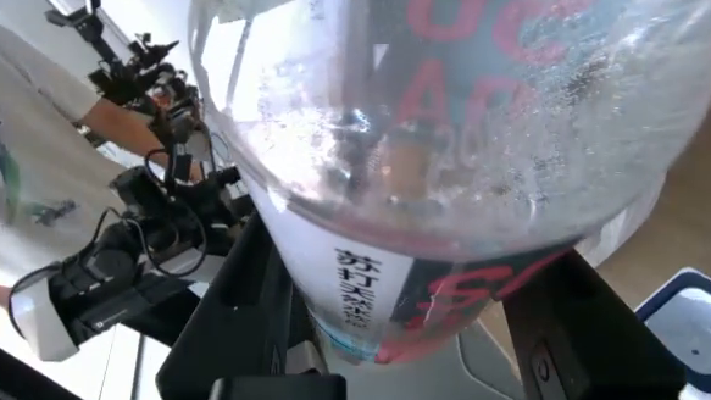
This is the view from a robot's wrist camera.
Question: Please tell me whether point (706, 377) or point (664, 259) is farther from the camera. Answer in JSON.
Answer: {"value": "point (664, 259)"}

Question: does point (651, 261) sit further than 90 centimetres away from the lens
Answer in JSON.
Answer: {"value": false}

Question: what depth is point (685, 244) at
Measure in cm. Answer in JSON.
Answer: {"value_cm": 50.7}

